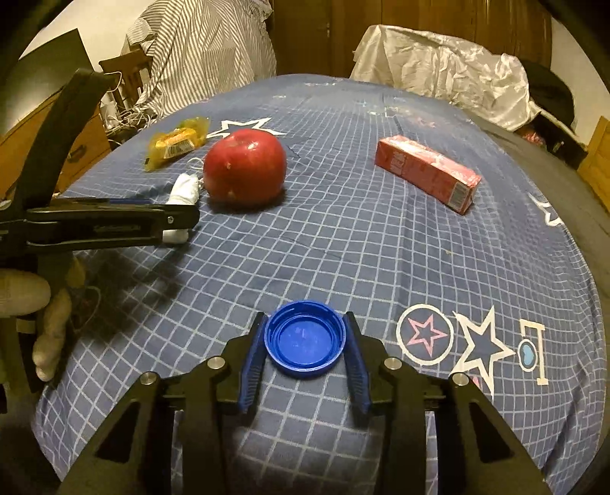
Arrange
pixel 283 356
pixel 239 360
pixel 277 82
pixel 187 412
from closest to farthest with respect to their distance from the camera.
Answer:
pixel 187 412 < pixel 239 360 < pixel 283 356 < pixel 277 82

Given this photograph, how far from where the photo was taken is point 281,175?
187 mm

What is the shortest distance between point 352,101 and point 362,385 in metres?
0.631

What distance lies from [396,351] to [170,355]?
0.129 m

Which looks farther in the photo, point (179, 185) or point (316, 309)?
point (179, 185)

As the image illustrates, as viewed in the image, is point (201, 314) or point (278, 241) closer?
point (201, 314)

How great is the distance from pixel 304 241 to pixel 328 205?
51 millimetres

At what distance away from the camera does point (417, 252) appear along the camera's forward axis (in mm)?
168

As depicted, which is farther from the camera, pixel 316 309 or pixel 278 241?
pixel 278 241

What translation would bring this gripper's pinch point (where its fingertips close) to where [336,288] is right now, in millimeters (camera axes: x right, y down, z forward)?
(19, -19, 16)

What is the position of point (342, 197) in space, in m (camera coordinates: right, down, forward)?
(0.036, -0.059, 0.210)

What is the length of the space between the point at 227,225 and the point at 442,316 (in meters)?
0.172

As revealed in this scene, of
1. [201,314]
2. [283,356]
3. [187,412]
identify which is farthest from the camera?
[201,314]

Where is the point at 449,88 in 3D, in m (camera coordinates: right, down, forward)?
(0.784, -0.932, 0.820)

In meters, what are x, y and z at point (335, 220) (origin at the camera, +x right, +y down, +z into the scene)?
(0.025, -0.033, 0.187)

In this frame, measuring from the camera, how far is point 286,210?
0.193 meters

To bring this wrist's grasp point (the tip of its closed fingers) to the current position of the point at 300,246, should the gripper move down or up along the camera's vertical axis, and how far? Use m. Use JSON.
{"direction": "up", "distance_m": 0.046}

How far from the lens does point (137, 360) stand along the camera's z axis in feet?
0.342

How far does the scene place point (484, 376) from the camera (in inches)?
3.98

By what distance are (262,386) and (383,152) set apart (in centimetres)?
25.8

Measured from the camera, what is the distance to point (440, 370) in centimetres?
10.9

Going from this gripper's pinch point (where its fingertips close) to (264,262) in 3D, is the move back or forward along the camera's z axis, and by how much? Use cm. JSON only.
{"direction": "forward", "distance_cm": 2.8}

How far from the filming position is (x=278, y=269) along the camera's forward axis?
153 mm

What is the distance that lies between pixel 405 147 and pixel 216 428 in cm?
28.6

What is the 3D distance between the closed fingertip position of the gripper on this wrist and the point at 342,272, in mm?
45

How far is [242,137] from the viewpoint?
172 millimetres

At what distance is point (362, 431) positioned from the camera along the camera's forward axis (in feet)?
0.293
